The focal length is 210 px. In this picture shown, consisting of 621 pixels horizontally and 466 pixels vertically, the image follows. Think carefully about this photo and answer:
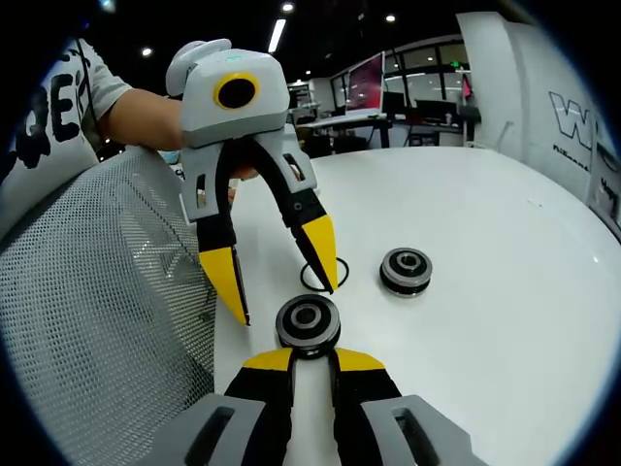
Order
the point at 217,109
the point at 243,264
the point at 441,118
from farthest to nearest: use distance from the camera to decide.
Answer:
the point at 441,118 → the point at 243,264 → the point at 217,109

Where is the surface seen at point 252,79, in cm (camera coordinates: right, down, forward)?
(-3.6, -10.0, 8.8)

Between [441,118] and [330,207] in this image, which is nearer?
[330,207]

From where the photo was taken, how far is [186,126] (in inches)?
3.86

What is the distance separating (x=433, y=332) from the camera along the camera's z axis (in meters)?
0.115

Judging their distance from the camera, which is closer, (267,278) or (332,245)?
(332,245)

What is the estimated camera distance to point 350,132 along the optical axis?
7.281ft

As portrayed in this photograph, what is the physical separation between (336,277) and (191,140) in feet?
0.456

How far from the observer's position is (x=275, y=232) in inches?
9.87

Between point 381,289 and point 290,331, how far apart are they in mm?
80

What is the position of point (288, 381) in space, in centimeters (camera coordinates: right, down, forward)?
(-1.1, 5.9, 7.7)

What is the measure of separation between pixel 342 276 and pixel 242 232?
0.513 ft

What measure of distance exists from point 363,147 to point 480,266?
222.3 cm

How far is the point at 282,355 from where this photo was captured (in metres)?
0.094

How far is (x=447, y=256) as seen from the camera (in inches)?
6.69

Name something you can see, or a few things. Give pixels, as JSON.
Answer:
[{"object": "white wall panel", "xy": [571, 118]}]

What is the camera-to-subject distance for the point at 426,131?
149.8 centimetres

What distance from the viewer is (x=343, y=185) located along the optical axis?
0.342 meters
